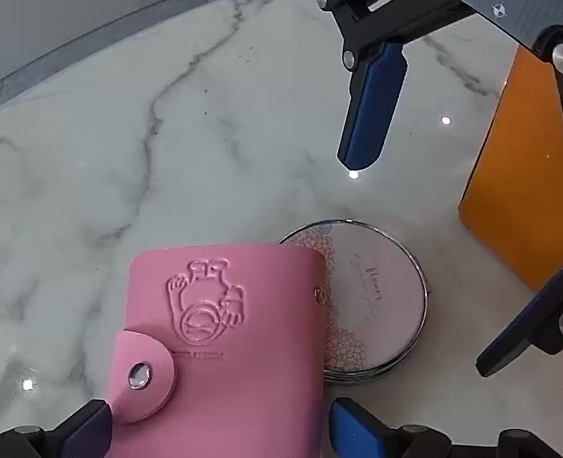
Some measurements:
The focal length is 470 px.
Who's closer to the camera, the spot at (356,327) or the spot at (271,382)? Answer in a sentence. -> It looks like the spot at (271,382) is nearer.
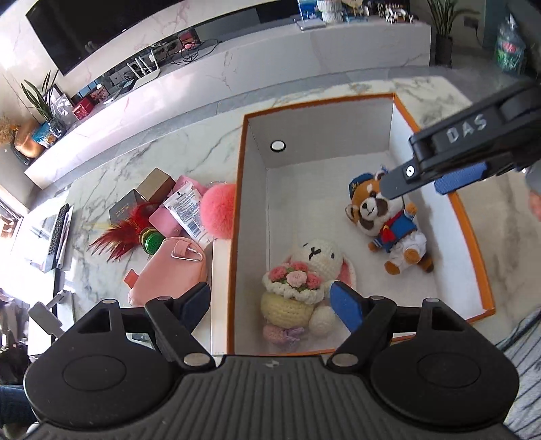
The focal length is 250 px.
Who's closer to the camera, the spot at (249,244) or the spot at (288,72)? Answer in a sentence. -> It looks like the spot at (249,244) is nearer.
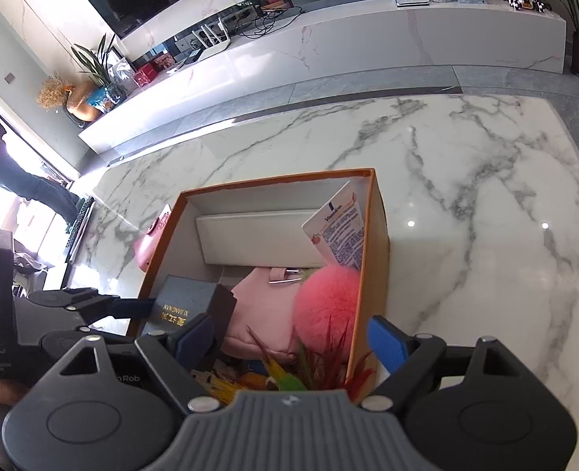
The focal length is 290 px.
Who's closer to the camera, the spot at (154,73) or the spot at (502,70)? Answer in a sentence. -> It looks like the spot at (502,70) is nearer.
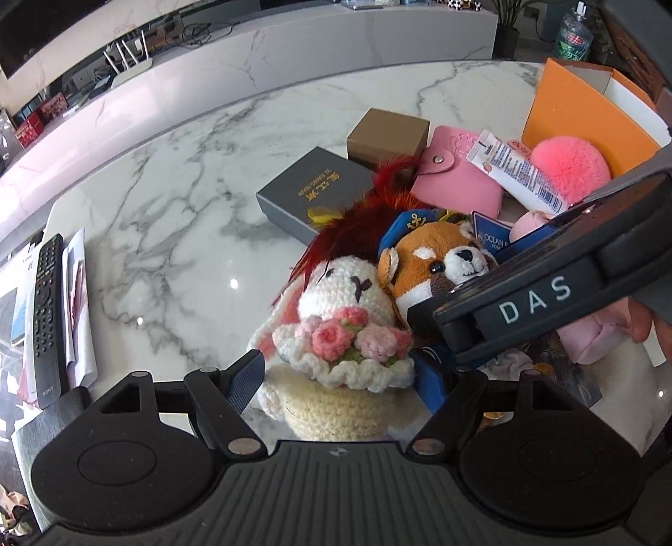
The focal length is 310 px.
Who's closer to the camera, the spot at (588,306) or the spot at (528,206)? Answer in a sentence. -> It looks like the spot at (588,306) is nearer.
